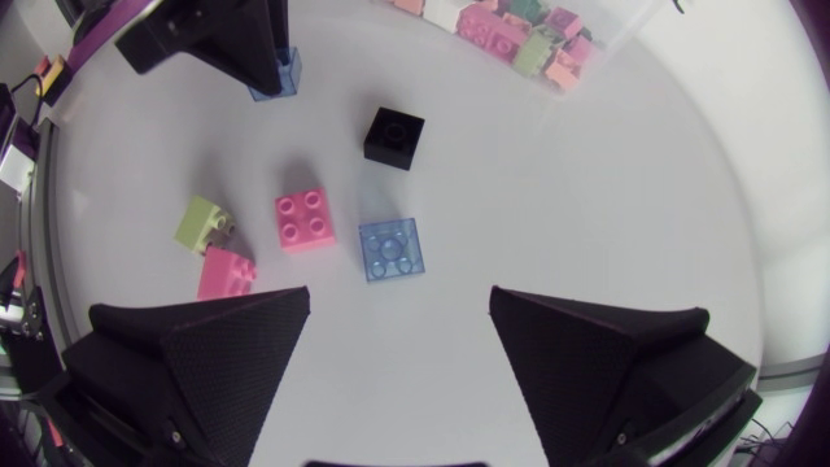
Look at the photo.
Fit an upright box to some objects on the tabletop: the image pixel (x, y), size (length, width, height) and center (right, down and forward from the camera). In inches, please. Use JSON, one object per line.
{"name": "black toy brick", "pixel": [393, 136], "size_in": [1.3, 1.3, 0.9], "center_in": [-0.5, -2.4, 7.4]}

